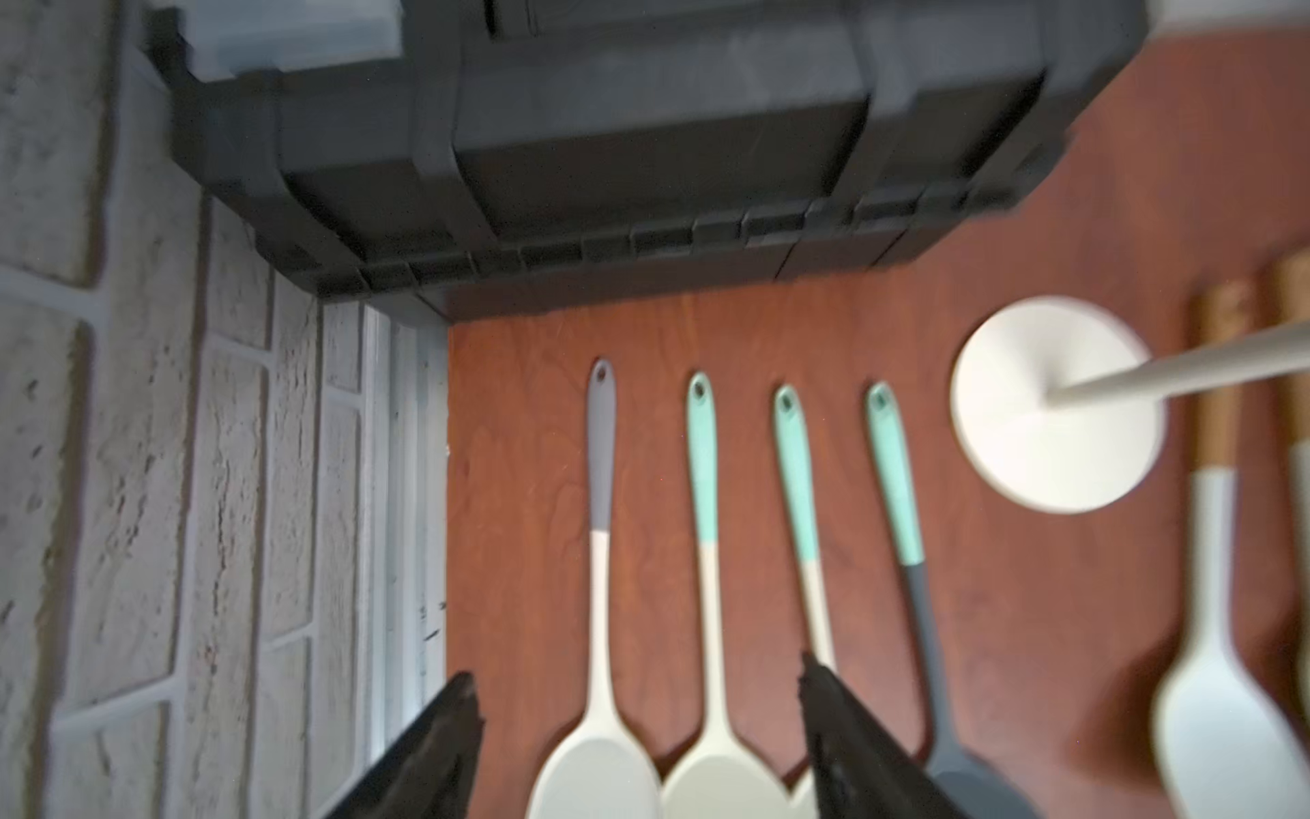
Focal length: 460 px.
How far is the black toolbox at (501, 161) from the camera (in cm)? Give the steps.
True span ≈ 39.5 cm
Opposite edges: (177, 161), (1057, 161)
Apparent span = 1057 - 177 = 880 px
Depth = focal length · true span / apparent span = 460 · 39.5 / 880 = 20.6 cm
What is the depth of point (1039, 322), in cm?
34.1
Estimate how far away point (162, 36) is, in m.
0.189
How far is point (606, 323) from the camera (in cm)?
36.1
